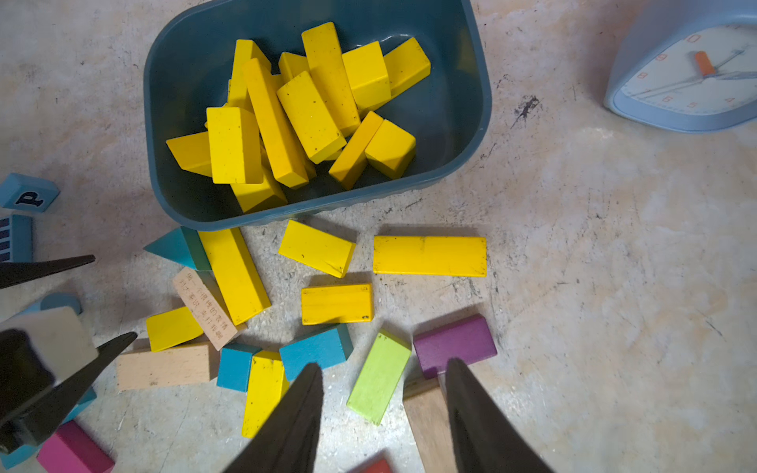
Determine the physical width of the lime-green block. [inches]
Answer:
The lime-green block: about 1.2 inches.
